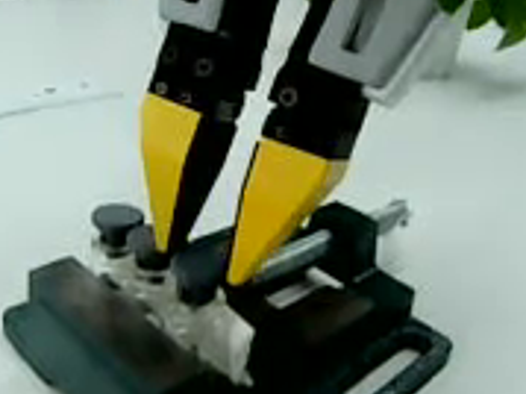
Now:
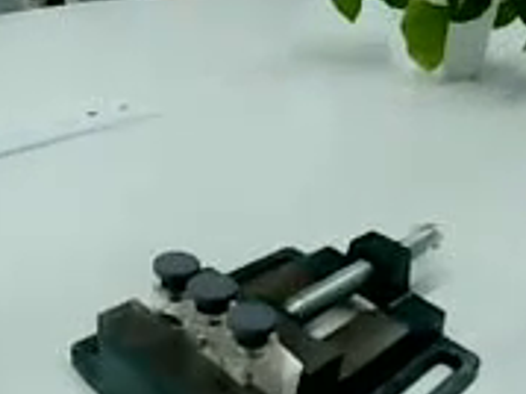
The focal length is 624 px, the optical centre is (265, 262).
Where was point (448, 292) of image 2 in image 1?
[417, 272]
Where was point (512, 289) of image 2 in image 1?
[484, 277]
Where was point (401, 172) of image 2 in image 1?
[367, 159]
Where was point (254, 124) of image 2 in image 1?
hidden
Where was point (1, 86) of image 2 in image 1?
out of view
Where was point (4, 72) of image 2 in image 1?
out of view
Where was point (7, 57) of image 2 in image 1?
out of view
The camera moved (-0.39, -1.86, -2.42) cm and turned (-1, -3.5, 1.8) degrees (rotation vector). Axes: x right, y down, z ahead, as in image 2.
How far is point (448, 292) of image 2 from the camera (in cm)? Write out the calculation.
Same point in image 1: (417, 272)
Lens distortion: too large to triangulate
Estimated depth ≈ 36.0 cm
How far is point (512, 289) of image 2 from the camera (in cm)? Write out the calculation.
Same point in image 1: (484, 277)
Lens distortion: too large to triangulate
Estimated depth ≈ 36.8 cm
